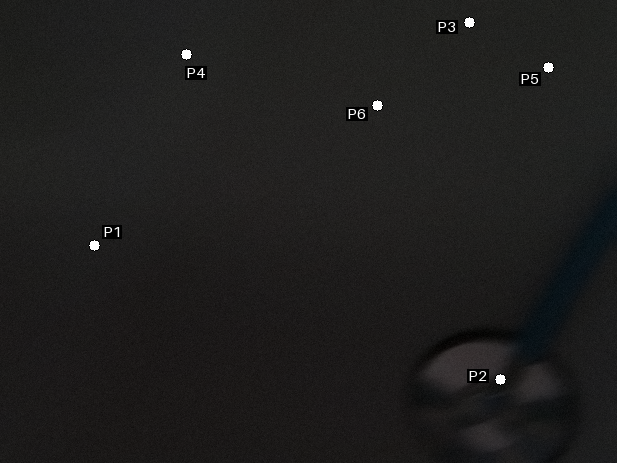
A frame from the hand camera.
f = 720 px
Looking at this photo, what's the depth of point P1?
It's 25.0 cm away.

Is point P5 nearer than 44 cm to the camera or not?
Yes.

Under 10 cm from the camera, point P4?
No.

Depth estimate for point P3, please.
Roughly 20.3 cm.

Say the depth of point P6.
21.5 cm, roughly.

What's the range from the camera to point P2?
21.8 cm, roughly.

